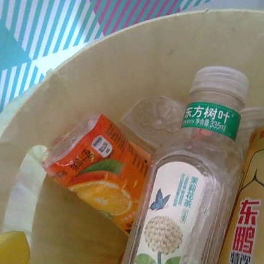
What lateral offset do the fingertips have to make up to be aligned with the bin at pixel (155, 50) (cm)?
Right: 0.6 centimeters
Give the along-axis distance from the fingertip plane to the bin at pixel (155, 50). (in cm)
15.5 centimeters
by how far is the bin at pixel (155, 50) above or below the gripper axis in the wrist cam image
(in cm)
Up: 5.7 centimeters
